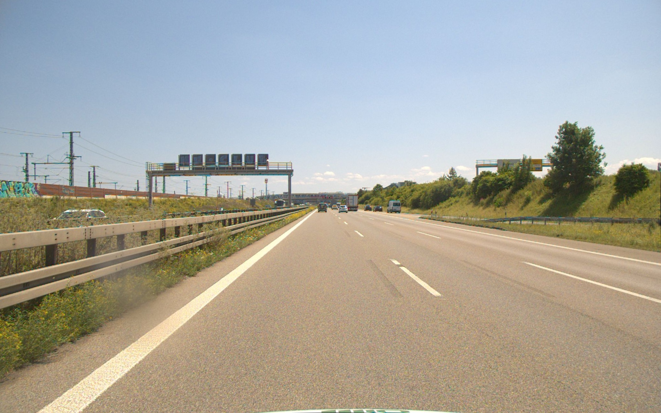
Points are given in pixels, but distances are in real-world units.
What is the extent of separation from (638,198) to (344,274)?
48136 millimetres

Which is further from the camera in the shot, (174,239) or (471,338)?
(174,239)

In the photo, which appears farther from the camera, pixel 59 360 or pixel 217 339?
pixel 217 339

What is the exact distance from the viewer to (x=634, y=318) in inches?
304

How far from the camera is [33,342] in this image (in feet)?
17.3

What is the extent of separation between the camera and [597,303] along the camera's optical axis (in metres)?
8.78

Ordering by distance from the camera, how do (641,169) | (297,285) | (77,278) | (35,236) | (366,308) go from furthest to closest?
1. (641,169)
2. (297,285)
3. (366,308)
4. (77,278)
5. (35,236)

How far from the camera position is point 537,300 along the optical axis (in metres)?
9.14

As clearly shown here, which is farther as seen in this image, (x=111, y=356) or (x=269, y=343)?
(x=269, y=343)

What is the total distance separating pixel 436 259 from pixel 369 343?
10.0m

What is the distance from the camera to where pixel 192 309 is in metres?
8.06

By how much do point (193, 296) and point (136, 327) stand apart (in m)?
2.30

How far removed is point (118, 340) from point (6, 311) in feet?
3.83

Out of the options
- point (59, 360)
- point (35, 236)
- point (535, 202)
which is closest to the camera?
point (59, 360)

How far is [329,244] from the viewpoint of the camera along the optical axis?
21.2 metres

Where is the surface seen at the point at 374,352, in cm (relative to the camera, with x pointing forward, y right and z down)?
(580, 40, 149)

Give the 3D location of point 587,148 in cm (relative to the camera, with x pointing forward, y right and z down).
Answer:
(6101, 2762, -575)

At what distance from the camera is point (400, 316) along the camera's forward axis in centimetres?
764

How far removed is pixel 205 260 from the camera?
1291 centimetres

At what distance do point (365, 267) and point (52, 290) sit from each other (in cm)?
821

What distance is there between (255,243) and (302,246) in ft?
7.77

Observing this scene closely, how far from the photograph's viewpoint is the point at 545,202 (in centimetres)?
6884

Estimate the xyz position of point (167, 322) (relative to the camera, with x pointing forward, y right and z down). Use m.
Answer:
(7.16, -2.18, 1.46)
